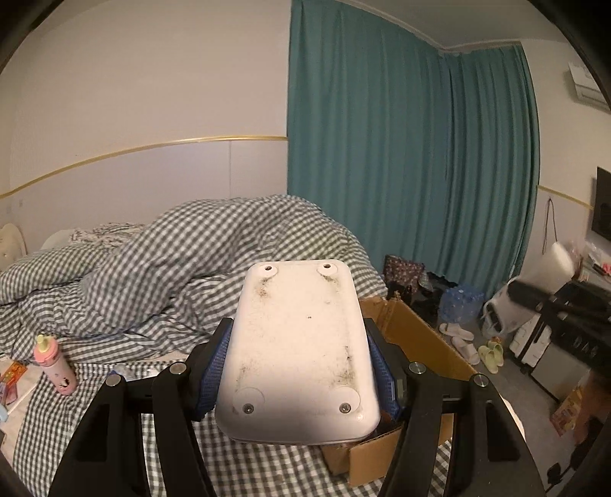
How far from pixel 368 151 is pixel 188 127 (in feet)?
3.955

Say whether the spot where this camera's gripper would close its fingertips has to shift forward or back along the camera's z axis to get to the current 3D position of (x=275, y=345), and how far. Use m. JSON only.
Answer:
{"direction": "back", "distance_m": 0.035}

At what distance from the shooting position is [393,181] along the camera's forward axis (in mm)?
1679

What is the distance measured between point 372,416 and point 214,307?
47.1cm

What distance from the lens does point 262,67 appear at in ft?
3.318

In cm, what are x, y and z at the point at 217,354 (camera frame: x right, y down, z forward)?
(-3.2, 3.7, 8.6)

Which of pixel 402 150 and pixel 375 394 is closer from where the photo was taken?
pixel 375 394

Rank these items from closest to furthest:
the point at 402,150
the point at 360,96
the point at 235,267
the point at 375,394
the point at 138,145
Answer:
1. the point at 375,394
2. the point at 235,267
3. the point at 138,145
4. the point at 360,96
5. the point at 402,150

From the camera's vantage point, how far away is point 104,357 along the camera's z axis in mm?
416

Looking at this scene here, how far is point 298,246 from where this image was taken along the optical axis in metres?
0.586

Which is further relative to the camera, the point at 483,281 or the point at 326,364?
the point at 483,281

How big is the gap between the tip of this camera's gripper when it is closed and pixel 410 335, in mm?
394

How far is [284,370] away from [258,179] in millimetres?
1321

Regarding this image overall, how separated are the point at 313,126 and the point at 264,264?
4.743 feet

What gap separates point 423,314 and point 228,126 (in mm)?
1811

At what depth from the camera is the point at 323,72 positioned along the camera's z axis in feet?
3.809

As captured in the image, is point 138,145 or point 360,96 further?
point 360,96

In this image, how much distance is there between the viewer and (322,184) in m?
1.484

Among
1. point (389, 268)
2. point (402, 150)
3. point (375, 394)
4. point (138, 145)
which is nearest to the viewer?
point (375, 394)

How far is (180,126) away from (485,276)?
8.463 ft

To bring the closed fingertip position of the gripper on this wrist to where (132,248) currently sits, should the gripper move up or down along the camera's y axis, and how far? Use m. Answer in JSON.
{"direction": "up", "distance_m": 0.064}

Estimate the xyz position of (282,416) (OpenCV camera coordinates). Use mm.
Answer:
(-5, 57, 73)

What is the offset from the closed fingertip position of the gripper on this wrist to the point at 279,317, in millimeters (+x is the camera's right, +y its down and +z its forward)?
(-8, -9, -23)

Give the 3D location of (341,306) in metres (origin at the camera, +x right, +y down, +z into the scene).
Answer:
(0.022, 0.022, 0.112)

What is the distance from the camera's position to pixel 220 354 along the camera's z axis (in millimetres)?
90

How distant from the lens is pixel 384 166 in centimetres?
160.1

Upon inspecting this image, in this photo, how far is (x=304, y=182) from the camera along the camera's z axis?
4.713 ft
